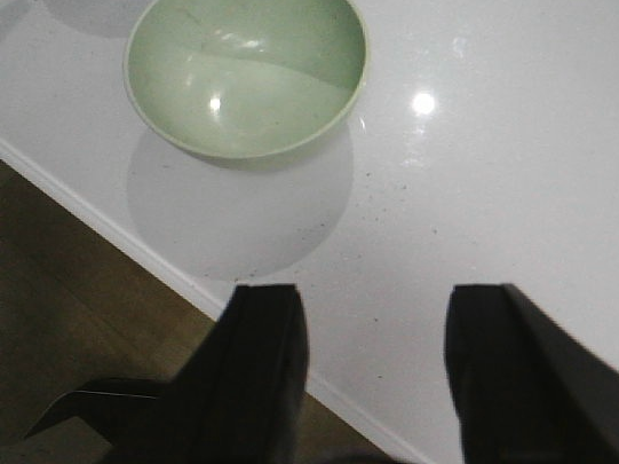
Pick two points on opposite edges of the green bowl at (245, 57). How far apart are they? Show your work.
Real span ≈ 12.8 cm
Edges: (125, 60), (365, 60)
Span in the image = 365 − 125 = 240 px
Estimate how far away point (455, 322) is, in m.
0.102
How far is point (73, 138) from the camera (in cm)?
35.4
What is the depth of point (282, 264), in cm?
32.1
